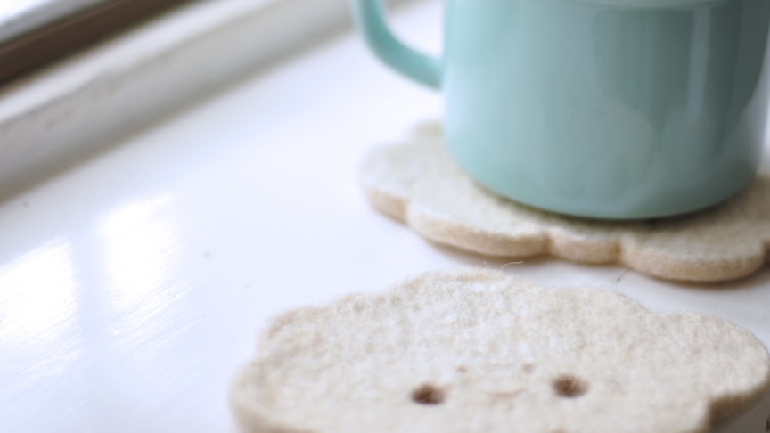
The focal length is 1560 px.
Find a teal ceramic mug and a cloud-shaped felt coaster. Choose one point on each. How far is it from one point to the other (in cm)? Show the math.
Teal ceramic mug: at (588, 77), depth ~ 38.0 cm
Cloud-shaped felt coaster: at (631, 244), depth ~ 39.7 cm
Gap across the image ~ 4.4 cm
Depth gap = 39.7 - 38.0 = 1.7 cm
Straight-line distance = sqrt(gap across the image**2 + depth gap**2) = sqrt(4.4**2 + 1.7**2) = 4.7 cm
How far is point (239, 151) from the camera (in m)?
0.454
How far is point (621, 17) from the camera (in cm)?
37.2
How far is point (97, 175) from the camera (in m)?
0.444
